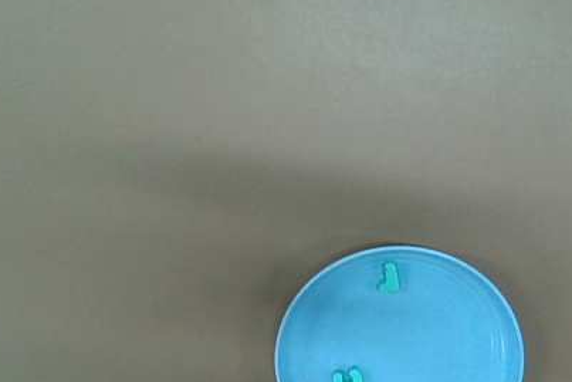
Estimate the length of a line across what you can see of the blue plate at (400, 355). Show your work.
Actual span: about 19.7 cm
Edge pixels: (276, 359), (523, 359)
Apparent span = 523 - 276 = 247 px
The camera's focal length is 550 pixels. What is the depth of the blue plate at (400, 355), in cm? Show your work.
Distance = focal length * actual span / apparent span = 550 * 19.7 / 247 = 43.9 cm
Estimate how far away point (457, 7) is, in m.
0.397
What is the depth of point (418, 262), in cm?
43.6
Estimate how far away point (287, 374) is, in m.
0.452
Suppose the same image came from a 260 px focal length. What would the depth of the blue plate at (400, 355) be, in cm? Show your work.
Distance = focal length * actual span / apparent span = 260 * 19.7 / 247 = 20.7 cm
